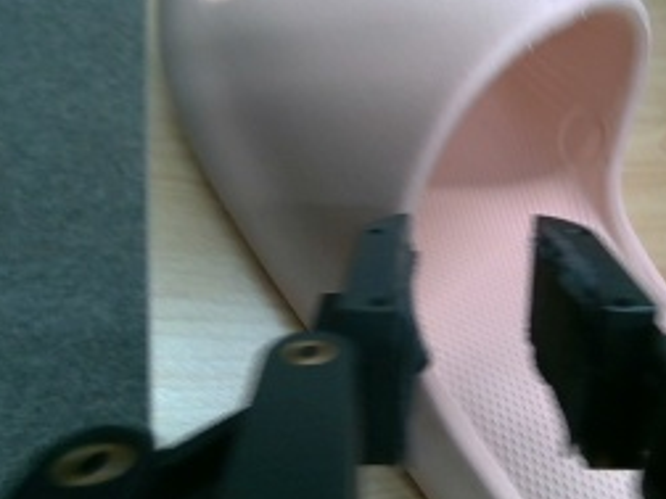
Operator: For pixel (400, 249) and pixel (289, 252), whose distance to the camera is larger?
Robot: pixel (289, 252)
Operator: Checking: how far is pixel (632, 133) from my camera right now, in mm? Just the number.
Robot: 218
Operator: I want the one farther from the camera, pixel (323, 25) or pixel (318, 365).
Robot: pixel (323, 25)
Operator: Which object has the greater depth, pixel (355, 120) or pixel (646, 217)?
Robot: pixel (646, 217)
